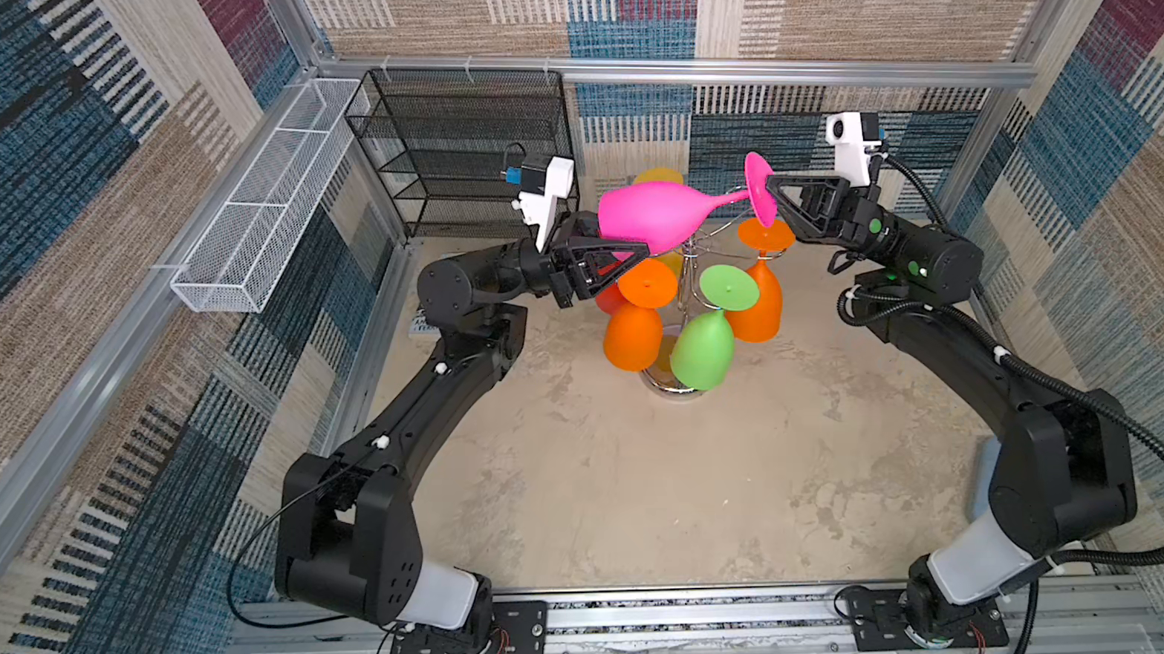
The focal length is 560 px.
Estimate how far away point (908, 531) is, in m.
0.831
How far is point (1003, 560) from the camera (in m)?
0.542
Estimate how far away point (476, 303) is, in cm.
54.0
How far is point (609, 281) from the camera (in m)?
0.576
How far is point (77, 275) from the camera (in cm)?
56.0
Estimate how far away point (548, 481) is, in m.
0.879
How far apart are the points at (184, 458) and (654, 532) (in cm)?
61.2
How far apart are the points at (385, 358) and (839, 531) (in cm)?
82.2
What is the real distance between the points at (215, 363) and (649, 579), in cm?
65.0
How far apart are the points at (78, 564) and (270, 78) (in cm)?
66.4
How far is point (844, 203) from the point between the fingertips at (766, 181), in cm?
8.3
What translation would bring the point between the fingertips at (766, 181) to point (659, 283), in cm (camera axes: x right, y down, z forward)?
-10.9, 10.8, 11.9
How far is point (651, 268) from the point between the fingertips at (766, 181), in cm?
19.9
